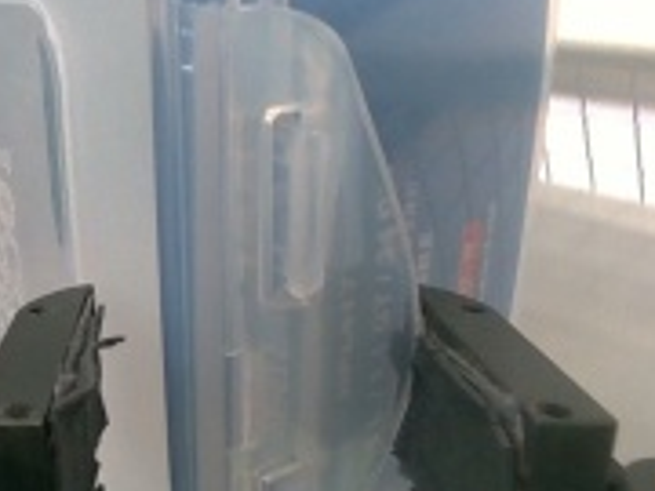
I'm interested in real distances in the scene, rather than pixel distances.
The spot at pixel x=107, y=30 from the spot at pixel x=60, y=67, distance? 0.8 inches
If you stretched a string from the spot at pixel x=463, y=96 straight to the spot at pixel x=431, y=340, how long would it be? 1.2 inches
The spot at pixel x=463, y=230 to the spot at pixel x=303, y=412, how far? 1.5 inches
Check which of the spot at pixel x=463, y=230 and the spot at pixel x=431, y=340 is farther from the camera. The spot at pixel x=463, y=230
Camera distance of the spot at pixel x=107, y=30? 3.7 inches
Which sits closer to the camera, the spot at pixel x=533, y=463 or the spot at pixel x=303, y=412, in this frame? The spot at pixel x=533, y=463
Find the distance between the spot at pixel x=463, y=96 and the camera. 4.1 inches
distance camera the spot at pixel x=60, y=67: 4.3 inches
